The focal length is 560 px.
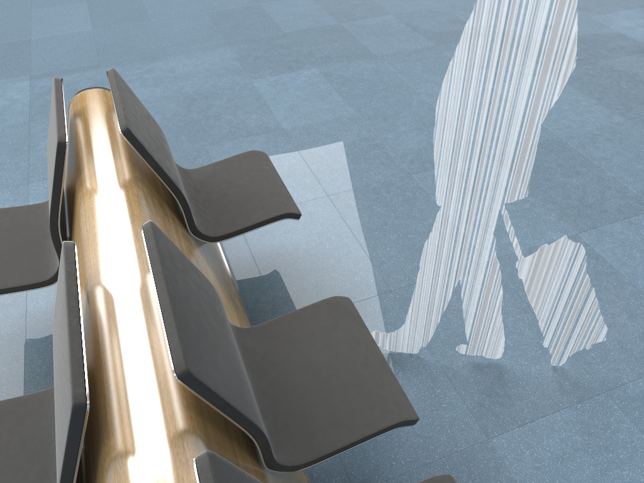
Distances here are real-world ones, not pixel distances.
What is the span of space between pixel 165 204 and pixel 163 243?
61 cm

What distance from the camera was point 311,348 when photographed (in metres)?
1.69

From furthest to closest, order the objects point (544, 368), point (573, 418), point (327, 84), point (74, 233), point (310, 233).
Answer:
point (327, 84) → point (310, 233) → point (544, 368) → point (573, 418) → point (74, 233)

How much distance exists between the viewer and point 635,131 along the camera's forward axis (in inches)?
131

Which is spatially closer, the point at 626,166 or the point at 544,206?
the point at 544,206

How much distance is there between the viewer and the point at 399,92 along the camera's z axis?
3773mm

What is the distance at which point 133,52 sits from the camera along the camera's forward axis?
14.3 ft

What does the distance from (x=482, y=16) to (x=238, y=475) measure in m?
1.12

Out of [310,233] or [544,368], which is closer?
[544,368]

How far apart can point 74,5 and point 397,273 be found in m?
4.47

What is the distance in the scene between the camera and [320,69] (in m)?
4.07

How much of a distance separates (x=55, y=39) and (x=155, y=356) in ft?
14.1

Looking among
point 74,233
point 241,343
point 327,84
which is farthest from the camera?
point 327,84

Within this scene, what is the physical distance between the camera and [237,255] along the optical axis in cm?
260

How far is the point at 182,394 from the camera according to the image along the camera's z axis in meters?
1.16

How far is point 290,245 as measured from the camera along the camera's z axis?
2.64 m

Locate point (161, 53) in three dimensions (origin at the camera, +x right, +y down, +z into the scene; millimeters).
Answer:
(-1246, -1467, 4343)

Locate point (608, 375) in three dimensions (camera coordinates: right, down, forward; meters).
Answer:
(1.06, 0.49, 2.06)

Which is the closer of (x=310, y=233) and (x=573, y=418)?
(x=573, y=418)

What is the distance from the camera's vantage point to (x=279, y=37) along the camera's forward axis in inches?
178

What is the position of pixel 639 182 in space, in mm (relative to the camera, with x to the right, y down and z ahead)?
(1678, -311, 2950)

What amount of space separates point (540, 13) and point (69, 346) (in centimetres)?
125

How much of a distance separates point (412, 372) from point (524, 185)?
0.86 m
